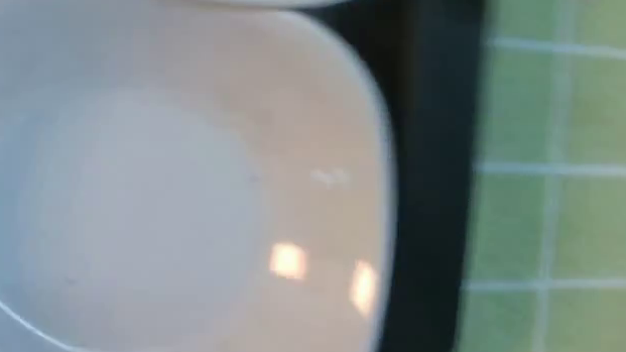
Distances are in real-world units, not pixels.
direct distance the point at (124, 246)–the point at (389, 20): 9.5 cm
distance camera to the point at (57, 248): 24.5 cm
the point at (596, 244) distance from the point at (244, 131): 14.1 cm
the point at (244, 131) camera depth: 25.9 cm
